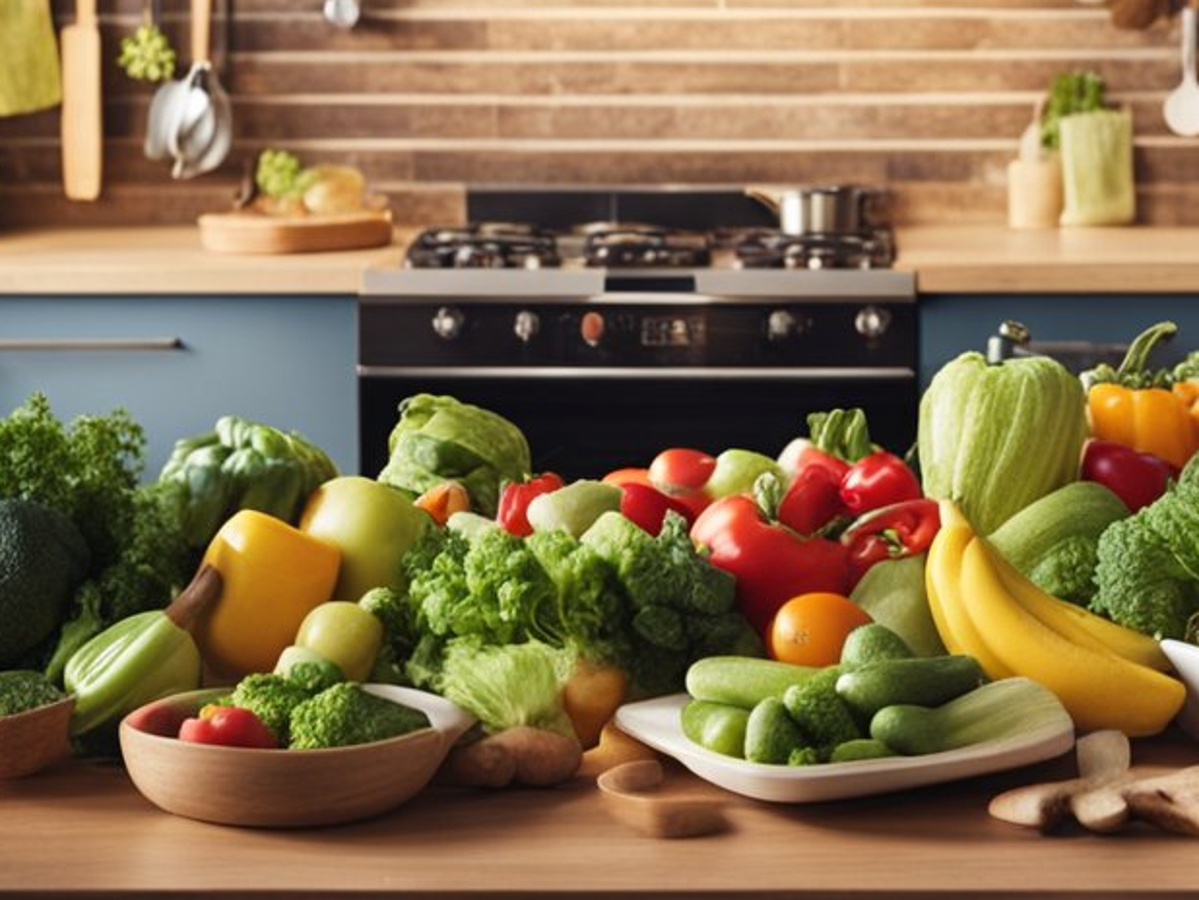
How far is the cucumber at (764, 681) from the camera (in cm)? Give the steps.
Edges: (685, 688), (825, 668)
Actual size ≈ 10.0 cm
Size in pixels = √((825 - 685)² + (688 - 668)²) = 141 px
Focal length ≈ 2560 px
Distance = focal length × actual size / size in pixels = 2560 × 10.0 / 141 = 181.6 cm
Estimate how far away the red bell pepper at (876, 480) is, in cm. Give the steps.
Edges: (840, 496), (916, 475)
Actual size ≈ 6.5 cm
Size in pixels = √((916 - 840)² + (496 - 475)²) = 79 px
Distance = focal length × actual size / size in pixels = 2560 × 6.5 / 79 = 210.6 cm
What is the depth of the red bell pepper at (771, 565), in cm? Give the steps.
Edges: (692, 527), (847, 593)
Actual size ≈ 12.9 cm
Size in pixels = √((847 - 692)² + (593 - 527)²) = 168 px
Distance = focal length × actual size / size in pixels = 2560 × 12.9 / 168 = 196.6 cm
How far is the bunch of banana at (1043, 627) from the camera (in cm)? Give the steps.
Edges: (926, 556), (1170, 725)
Actual size ≈ 21.4 cm
Size in pixels = √((1170 - 926)² + (725 - 556)²) = 297 px
Distance = focal length × actual size / size in pixels = 2560 × 21.4 / 297 = 184.5 cm
